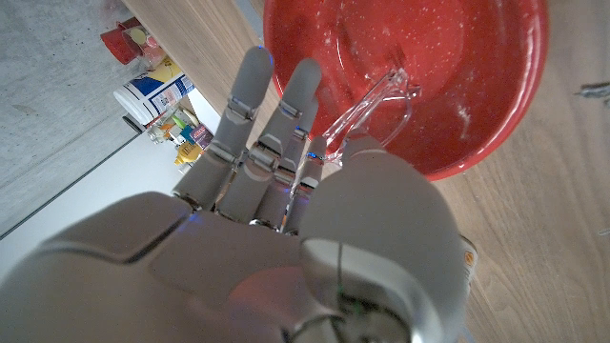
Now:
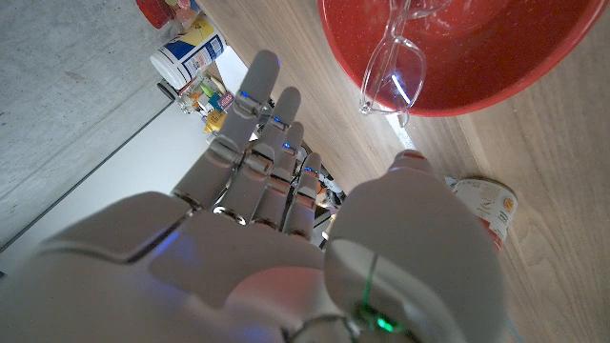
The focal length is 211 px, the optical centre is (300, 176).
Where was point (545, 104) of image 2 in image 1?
[489, 171]
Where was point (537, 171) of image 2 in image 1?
[490, 228]
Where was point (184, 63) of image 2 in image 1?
[151, 99]
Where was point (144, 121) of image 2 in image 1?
[110, 150]
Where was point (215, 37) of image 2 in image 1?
[185, 75]
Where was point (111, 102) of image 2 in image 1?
[69, 133]
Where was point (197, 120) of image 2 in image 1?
[169, 150]
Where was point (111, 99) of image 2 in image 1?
[69, 130]
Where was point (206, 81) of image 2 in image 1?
[178, 113]
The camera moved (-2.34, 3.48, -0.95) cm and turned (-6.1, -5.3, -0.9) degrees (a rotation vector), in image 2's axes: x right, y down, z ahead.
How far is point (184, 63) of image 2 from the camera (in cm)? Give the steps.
In image 1: (151, 99)
Lens distortion: small, but non-square pixels can throw off triangulation
Estimated depth ≈ 63.1 cm
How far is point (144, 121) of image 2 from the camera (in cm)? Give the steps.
In image 1: (110, 150)
Lens distortion: small
With the camera's turn undone = (110, 150) rotated by (6.1, 5.3, 0.9) degrees = (140, 127)
Disparity in y = 127 - 121 = 6 px, too small to triangulate
Estimated depth ≈ 175.1 cm
